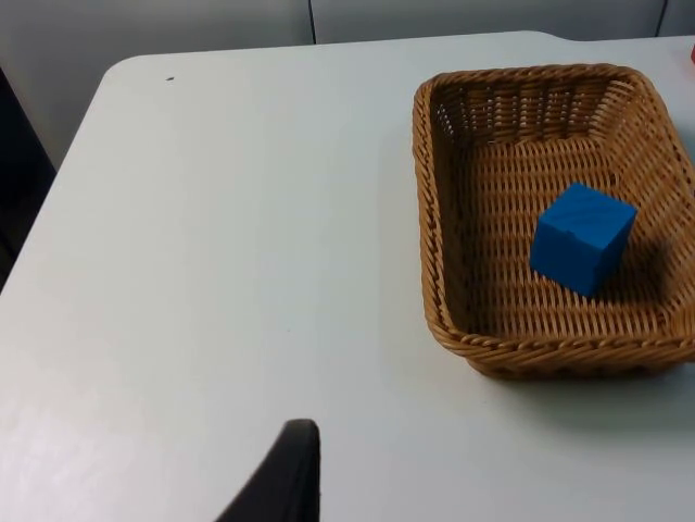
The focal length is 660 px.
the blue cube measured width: 6.7cm
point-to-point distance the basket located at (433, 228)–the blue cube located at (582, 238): 10.1cm
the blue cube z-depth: 45.9cm
